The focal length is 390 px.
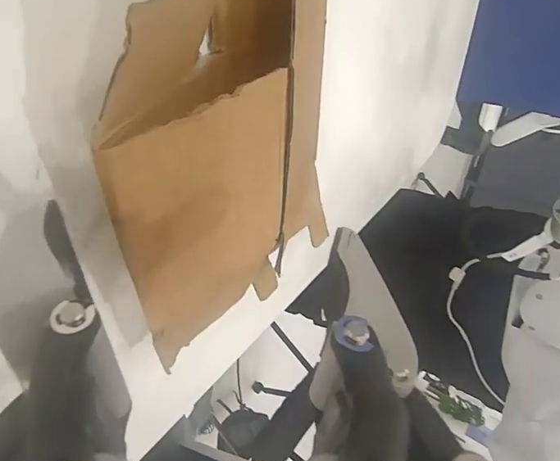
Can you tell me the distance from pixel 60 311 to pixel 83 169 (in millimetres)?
53

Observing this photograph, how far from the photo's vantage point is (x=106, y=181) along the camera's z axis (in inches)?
4.08

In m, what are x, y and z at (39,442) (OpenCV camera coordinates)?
(-0.044, 0.040, 0.065)

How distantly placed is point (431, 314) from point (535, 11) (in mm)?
491

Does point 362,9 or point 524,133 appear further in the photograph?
point 524,133

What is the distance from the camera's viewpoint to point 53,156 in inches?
4.61

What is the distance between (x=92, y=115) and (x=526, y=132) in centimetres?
358.8

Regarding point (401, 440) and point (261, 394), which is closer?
point (401, 440)

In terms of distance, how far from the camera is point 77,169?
126mm

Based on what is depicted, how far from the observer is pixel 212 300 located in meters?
0.177

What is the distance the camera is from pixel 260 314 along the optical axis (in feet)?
0.940

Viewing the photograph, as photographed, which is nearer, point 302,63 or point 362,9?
point 302,63

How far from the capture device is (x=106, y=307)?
0.159 metres

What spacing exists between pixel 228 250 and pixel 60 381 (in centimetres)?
9.5

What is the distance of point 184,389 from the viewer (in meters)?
0.236

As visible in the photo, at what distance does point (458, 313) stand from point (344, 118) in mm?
563

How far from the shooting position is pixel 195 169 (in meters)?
0.129

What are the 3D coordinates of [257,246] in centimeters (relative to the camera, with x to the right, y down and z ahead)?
(-1.1, 0.8, 18.5)

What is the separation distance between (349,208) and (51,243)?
0.269 metres

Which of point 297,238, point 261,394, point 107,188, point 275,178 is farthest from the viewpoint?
point 261,394

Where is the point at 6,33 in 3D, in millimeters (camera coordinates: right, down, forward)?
(-73, -53, 95)

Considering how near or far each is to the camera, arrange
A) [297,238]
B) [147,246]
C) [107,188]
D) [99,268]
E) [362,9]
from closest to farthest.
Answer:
[107,188] → [147,246] → [99,268] → [362,9] → [297,238]

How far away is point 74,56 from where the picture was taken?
0.113m
